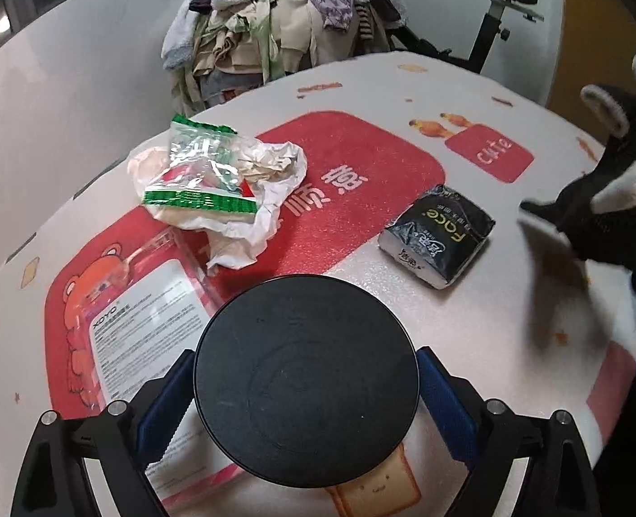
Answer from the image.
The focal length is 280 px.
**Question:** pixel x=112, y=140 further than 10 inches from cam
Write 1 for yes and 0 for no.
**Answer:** 1

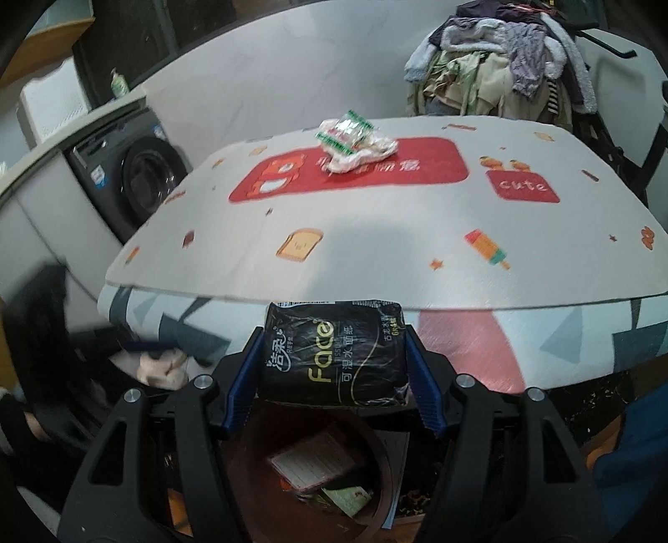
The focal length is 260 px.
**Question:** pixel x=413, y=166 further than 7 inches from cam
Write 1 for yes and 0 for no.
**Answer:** 1

